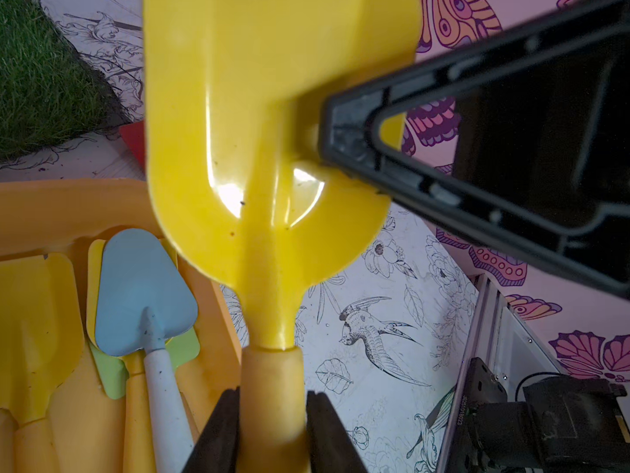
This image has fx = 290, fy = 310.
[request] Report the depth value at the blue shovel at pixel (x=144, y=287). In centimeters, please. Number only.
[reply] 21.2
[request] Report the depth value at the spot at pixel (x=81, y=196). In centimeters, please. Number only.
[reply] 18.9
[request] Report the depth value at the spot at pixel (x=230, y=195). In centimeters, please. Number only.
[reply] 7.3
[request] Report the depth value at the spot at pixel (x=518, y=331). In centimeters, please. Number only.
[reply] 59.8
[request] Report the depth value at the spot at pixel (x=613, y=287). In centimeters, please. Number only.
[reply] 7.6
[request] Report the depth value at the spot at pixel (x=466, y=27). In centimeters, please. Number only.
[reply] 48.3
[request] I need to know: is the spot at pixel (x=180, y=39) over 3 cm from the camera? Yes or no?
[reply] yes
